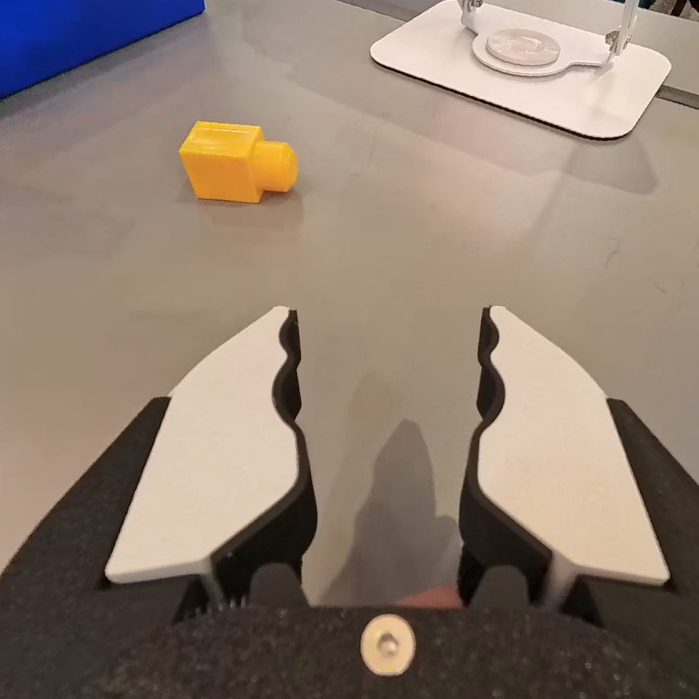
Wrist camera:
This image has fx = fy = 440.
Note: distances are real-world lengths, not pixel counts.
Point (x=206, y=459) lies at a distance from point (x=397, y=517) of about 11 cm.
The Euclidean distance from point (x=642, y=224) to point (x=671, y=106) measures 16 cm.
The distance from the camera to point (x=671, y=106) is 32 cm.
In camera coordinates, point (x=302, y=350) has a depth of 21 cm.
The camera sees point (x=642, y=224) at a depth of 25 cm.
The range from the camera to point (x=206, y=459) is 8 cm.
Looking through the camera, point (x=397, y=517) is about 16 cm away.
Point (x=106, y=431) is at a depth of 19 cm.
